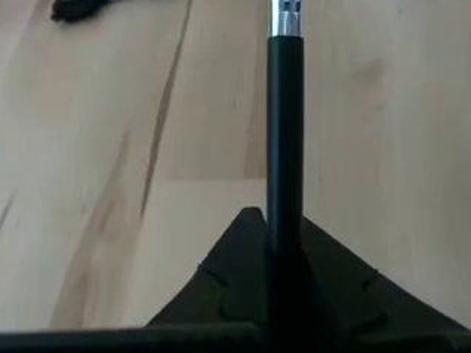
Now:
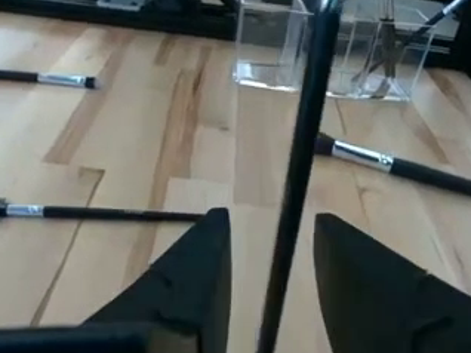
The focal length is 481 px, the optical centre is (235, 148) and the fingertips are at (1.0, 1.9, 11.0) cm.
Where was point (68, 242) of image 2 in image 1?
[183, 16]
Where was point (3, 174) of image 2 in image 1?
out of view
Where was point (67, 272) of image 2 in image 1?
[187, 51]
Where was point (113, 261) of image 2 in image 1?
[240, 30]
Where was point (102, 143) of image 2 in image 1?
out of view
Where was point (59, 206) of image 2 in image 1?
out of view
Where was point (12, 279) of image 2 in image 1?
[129, 69]
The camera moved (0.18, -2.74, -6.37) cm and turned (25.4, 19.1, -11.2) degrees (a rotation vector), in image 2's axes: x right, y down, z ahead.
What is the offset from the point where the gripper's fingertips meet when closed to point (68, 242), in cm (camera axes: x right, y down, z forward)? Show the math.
In image 1: (183, 16)
Lens distortion: small
Without the rotation = (183, 16) rotated by (-25.4, -19.1, 11.2) degrees = (18, 207)
Disparity in x = 18 - 68 = -50 px
Pixels from centre = 18 - 235 = -217 px
Depth = (focal length * move right - pixels from centre * move ahead) / disparity = (481 * 0.18 - (-217) * (-6.37)) / (-50) = (86.58 - 1382.29) / (-50) = -1295.71 / (-50) = 25.9 cm
Right of the camera = (x - centre x) * depth / focal length = (68 - 235) * 25.9 / 481 = -9.0 cm
Down from the camera = (y - centre y) * depth / focal length = (242 - 148) * 25.9 / 481 = 5.1 cm
Offset = (right, down, depth) - fingertips = (-9.0, 5.1, 25.9) - (1.0, 1.9, 11.0) = (-10.0, 3.2, 14.9) cm
Between the fingers? no
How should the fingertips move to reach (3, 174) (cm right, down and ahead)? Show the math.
In image 1: out of view, so can't triangulate
Depth by eye ≈ 30.5 cm
Right of the camera = (x - centre x) * depth / focal length = (3 - 235) * 30.5 / 481 = -14.7 cm
Down from the camera = (y - centre y) * depth / focal length = (174 - 148) * 30.5 / 481 = 1.6 cm
Offset = (right, down, depth) - fingertips = (-14.7, 1.6, 30.5) - (1.0, 1.9, 11.0) = (-15.7, -0.3, 19.5) cm
Between the fingers? no
